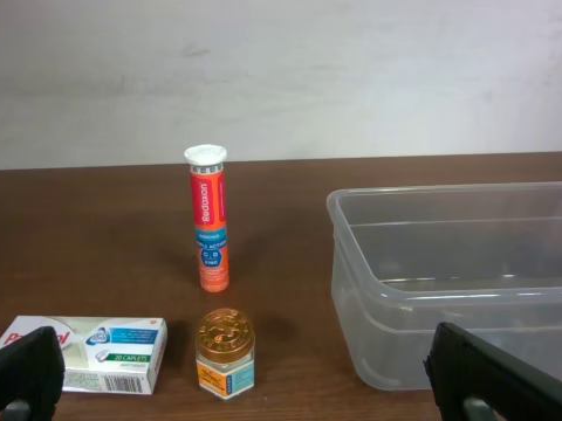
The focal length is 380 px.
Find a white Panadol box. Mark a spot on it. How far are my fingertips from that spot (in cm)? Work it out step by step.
Where the fingertips would meet: pixel (245, 345), depth ≈ 9.5 cm
White Panadol box: pixel (111, 346), depth ≈ 26.6 cm
Ahead = object depth - fingertip depth = 26.6 - 9.5 = 17.1 cm
Right of the fingertips ≈ -9.6 cm
Down from the fingertips ≈ 6.2 cm
Straight-line distance = sqrt(ahead^2 + right^2 + down^2) = sqrt(17.1^2 + (-9.6)^2 + 6.2^2) = 20.6 cm
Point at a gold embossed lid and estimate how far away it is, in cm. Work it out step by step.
Position in the image: (226, 339)
Edge pixels: (197, 336), (253, 336)
Apparent size = 253 - 197 = 56 px
True size ≈ 3.7 cm
Distance from the camera = focal length * true size / apparent size = 380 * 3.7 / 56 = 25.1 cm
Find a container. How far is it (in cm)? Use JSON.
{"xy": [491, 257], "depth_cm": 35.3}
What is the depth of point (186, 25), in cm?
52.4
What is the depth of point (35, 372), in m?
0.083
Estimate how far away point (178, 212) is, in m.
0.487
